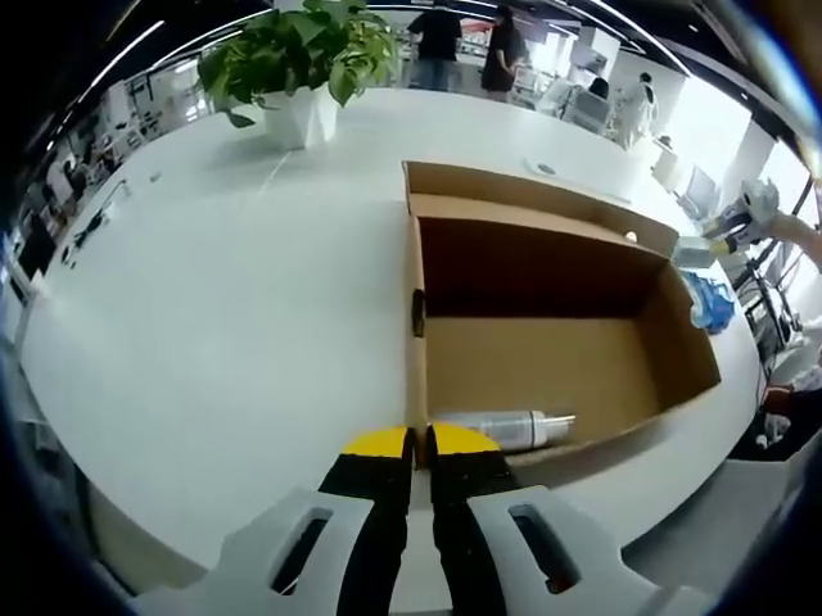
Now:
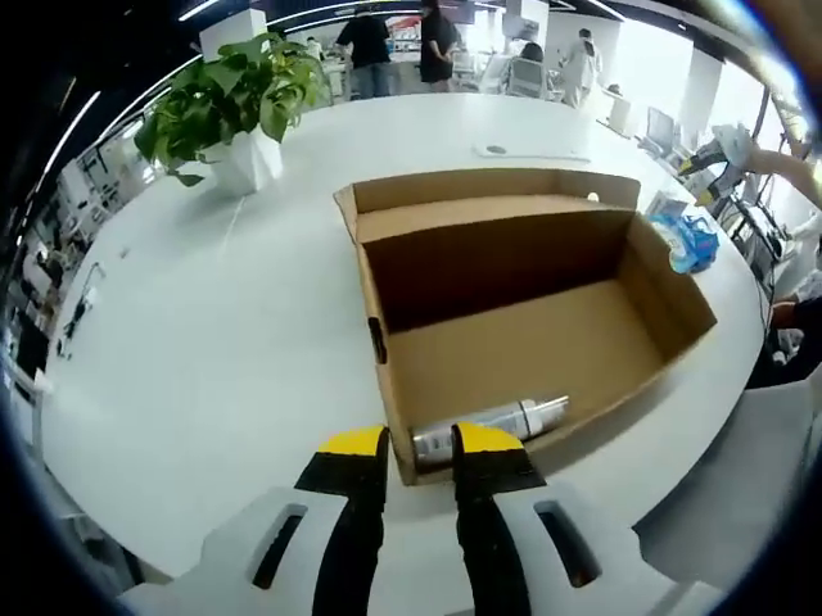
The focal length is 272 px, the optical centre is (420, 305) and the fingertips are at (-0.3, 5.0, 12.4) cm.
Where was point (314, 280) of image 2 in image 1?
[350, 247]
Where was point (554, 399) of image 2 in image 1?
[562, 416]
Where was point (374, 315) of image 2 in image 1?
[420, 287]
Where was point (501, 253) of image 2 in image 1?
[542, 264]
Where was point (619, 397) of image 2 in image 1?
[617, 430]
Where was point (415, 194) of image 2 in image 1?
[469, 187]
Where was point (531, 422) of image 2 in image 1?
[536, 434]
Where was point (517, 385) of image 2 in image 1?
[530, 394]
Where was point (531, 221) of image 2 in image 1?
[575, 241]
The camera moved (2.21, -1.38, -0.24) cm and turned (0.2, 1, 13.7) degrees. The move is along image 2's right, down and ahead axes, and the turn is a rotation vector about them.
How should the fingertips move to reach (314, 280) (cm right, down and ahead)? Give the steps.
Match in image 1: (350, 247)
Lens distortion: too large to triangulate
Estimated depth ≈ 27.9 cm
Right of the camera ≈ -11.6 cm
Down from the camera ≈ -2.8 cm
Offset = (right, down, depth) − fingertips = (-11.6, -2.8, 27.9) − (-0.3, 5.0, 12.4) = (-11.3, -7.8, 15.5) cm
Is that point where the fingertips would close? no
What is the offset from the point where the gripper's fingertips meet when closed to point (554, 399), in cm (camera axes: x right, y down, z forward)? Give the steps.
Match in image 1: (562, 416)
Lens distortion: too large to triangulate
Estimated depth ≈ 18.2 cm
Right of the camera ≈ 10.2 cm
Down from the camera ≈ 7.2 cm
Offset = (right, down, depth) − fingertips = (10.2, 7.2, 18.2) − (-0.3, 5.0, 12.4) = (10.5, 2.2, 5.8) cm
Is that point where the fingertips would close? no
